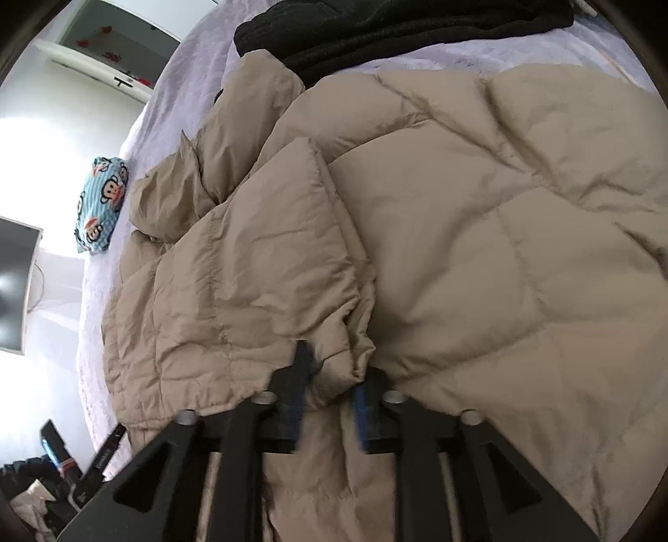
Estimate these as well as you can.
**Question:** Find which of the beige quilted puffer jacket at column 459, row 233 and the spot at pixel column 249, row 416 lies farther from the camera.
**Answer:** The beige quilted puffer jacket at column 459, row 233 is more distant.

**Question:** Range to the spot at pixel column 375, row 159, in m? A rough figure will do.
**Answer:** The spot at pixel column 375, row 159 sits about 0.12 m away.

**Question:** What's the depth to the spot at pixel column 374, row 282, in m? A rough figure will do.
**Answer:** The camera is 0.11 m from the spot at pixel column 374, row 282.

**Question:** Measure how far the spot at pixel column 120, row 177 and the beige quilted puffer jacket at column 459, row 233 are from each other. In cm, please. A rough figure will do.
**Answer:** About 77 cm.

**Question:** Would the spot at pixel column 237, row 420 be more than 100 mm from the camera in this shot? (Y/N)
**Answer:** N

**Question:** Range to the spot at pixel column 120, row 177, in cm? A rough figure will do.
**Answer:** Roughly 47 cm.

